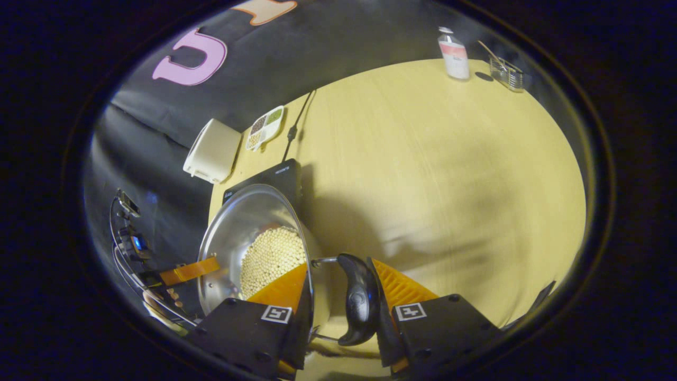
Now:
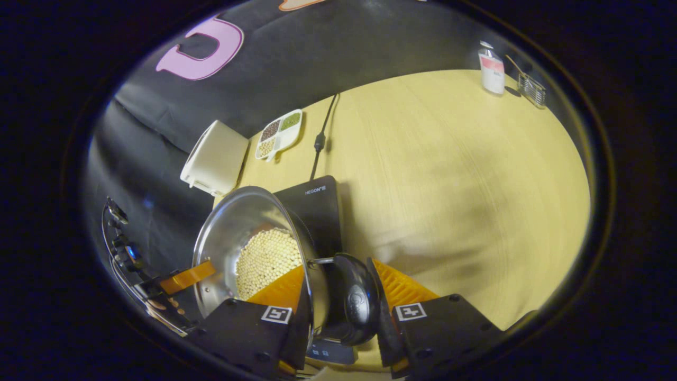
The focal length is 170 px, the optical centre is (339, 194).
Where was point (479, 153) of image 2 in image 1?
[425, 134]
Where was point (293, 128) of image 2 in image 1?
[275, 122]
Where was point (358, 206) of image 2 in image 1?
[317, 182]
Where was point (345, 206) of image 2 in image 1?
[304, 182]
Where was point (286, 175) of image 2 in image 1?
[269, 162]
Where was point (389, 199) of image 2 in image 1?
[340, 175]
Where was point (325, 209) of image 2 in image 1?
[287, 183]
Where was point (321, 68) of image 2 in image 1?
[297, 70]
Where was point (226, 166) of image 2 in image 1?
[222, 157]
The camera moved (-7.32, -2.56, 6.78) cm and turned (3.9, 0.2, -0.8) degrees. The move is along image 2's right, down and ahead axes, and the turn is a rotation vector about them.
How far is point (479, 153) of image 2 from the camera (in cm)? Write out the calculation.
In image 1: (425, 134)
Lens distortion: too large to triangulate
Depth: about 19.6 cm
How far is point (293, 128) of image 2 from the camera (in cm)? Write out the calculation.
In image 1: (275, 122)
Lens distortion: too large to triangulate
Depth: about 39.4 cm
